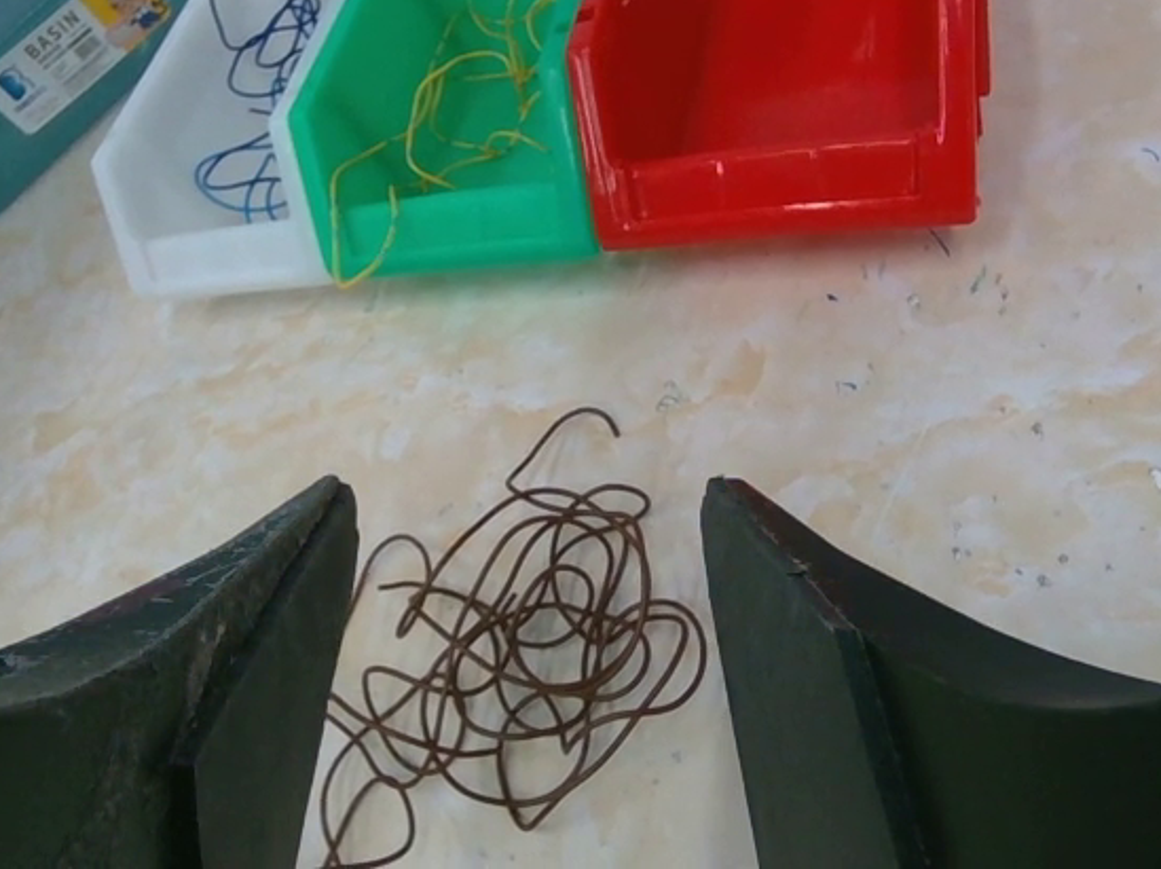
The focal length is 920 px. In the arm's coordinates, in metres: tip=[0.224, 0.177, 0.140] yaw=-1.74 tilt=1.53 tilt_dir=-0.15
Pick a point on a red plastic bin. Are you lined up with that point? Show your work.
Red plastic bin: pixel (777, 45)
Going straight down, the gripper lands at: (750, 715)
Gap right in the picture: about 0.050 m
Gap up in the picture: about 0.255 m
Picture right, in the arm's axes = (cos(yaw), sin(yaw)) = (cos(-1.74), sin(-1.74)) = (-0.168, -0.986)
Picture up, in the arm's axes = (-sin(yaw), cos(yaw)) = (0.986, -0.168)
Move = gap right * picture right + gap up * picture up = 0.050 * (-0.168, -0.986) + 0.255 * (0.986, -0.168) = (0.243, -0.092) m
New position = tip + move = (0.224, 0.177) + (0.243, -0.092) = (0.467, 0.085) m
Distance to move = sqrt(0.243^2 + (-0.092)^2) = 0.260 m
Lined up (within 0.02 m)? 0.260 >= 0.02, so no
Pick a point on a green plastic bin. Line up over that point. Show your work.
Green plastic bin: pixel (508, 218)
Going straight down, the gripper lands at: (750, 715)
Gap right in the picture: about -0.053 m
Gap up in the picture: about 0.167 m
Picture right, in the arm's axes = (cos(yaw), sin(yaw)) = (cos(-1.74), sin(-1.74)) = (-0.168, -0.986)
Picture up, in the arm's axes = (-sin(yaw), cos(yaw)) = (0.986, -0.168)
Move = gap right * picture right + gap up * picture up = -0.053 * (-0.168, -0.986) + 0.167 * (0.986, -0.168) = (0.174, 0.024) m
New position = tip + move = (0.224, 0.177) + (0.174, 0.024) = (0.398, 0.201) m
Distance to move = sqrt(0.174^2 + 0.024^2) = 0.176 m
Lined up to begin with (within 0.02 m)? 0.176 >= 0.02, so no
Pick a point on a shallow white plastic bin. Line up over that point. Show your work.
Shallow white plastic bin: pixel (223, 239)
Going straight down, the gripper lands at: (750, 715)
Gap right in the picture: about -0.190 m
Gap up in the picture: about 0.211 m
Picture right, in the arm's axes = (cos(yaw), sin(yaw)) = (cos(-1.74), sin(-1.74)) = (-0.168, -0.986)
Picture up, in the arm's axes = (-sin(yaw), cos(yaw)) = (0.986, -0.168)
Move = gap right * picture right + gap up * picture up = -0.190 * (-0.168, -0.986) + 0.211 * (0.986, -0.168) = (0.240, 0.152) m
New position = tip + move = (0.224, 0.177) + (0.240, 0.152) = (0.464, 0.329) m
Distance to move = sqrt(0.240^2 + 0.152^2) = 0.284 m
Lined up to begin with (within 0.02 m)? 0.284 >= 0.02, so no
